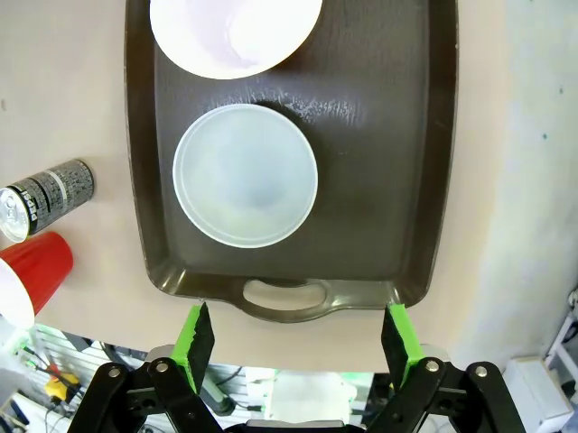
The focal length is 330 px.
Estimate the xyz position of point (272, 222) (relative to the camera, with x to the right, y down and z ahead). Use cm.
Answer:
(-1.8, -0.1, 28.2)

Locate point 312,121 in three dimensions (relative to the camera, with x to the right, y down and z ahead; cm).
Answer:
(1.7, -8.9, 27.5)

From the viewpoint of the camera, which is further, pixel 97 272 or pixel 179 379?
pixel 97 272

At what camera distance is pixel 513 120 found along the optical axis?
3.427 feet

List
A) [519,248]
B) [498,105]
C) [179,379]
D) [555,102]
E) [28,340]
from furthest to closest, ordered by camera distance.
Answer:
[519,248], [555,102], [28,340], [498,105], [179,379]

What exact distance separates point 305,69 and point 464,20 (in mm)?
158

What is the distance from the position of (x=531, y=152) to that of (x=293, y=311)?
1.304 meters

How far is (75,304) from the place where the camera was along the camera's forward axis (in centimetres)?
38.9

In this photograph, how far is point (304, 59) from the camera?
25.5 cm

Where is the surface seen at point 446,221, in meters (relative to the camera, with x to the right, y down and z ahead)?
(0.152, -0.002, 0.303)

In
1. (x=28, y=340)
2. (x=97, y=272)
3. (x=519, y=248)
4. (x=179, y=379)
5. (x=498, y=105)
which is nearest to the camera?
(x=179, y=379)

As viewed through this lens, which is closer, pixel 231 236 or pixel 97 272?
pixel 231 236

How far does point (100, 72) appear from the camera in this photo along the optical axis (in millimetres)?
270

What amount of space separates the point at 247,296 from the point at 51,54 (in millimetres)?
356

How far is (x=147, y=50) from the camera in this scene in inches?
9.97

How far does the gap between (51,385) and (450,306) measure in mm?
929

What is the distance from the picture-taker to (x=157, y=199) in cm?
30.9

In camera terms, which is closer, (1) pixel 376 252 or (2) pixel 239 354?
(1) pixel 376 252

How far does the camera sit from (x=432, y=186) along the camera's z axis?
0.901ft

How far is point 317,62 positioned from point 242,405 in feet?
2.146

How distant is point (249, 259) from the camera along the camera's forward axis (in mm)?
331

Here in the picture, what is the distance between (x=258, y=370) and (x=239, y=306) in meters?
0.321

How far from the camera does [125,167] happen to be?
0.308 meters
